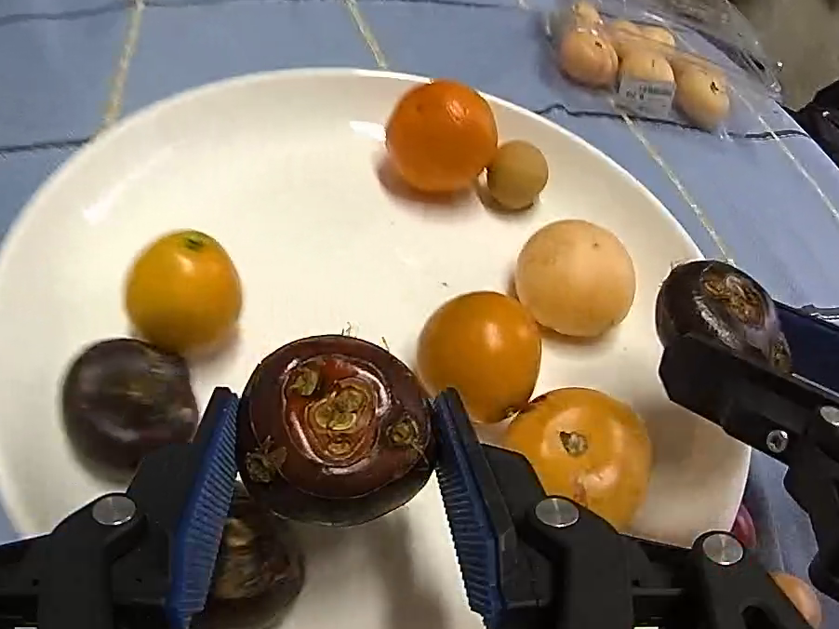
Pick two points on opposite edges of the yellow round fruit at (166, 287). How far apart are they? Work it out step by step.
True size ≈ 3.6 cm
Opposite edges: (126, 276), (241, 308)
Apparent size = √((241 - 126)² + (308 - 276)²) = 119 px
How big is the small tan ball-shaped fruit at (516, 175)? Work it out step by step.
True size ≈ 3.2 cm
Opposite edges: (499, 210), (533, 145)
Apparent size = √((533 - 499)² + (210 - 145)²) = 73 px
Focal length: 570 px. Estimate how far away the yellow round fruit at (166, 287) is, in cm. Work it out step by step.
Distance = focal length × true size / apparent size = 570 × 3.6 / 119 = 17.2 cm
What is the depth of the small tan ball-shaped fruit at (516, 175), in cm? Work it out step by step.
Distance = focal length × true size / apparent size = 570 × 3.2 / 73 = 25.0 cm
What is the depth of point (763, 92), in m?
0.309
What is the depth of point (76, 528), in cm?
7.2
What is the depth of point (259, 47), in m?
0.341
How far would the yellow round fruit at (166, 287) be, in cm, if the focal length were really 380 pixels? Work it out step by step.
Distance = focal length × true size / apparent size = 380 × 3.6 / 119 = 11.5 cm
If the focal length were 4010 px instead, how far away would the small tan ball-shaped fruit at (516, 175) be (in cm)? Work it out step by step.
Distance = focal length × true size / apparent size = 4010 × 3.2 / 73 = 175.8 cm
